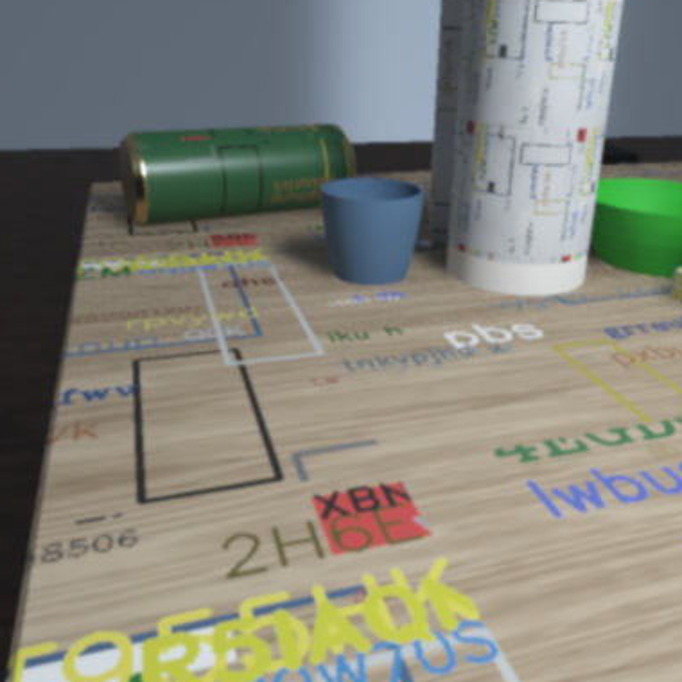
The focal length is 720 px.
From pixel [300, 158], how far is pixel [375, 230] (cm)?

12.8 centimetres.

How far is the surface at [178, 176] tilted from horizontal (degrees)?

78°.

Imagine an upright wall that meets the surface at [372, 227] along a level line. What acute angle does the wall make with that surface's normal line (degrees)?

84°.

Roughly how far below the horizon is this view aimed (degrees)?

25°.

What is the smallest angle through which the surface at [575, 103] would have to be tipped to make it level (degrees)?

90°.

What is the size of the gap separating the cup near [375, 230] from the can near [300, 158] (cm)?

8.0 centimetres.

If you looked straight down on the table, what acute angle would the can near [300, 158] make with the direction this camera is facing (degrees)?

64°.

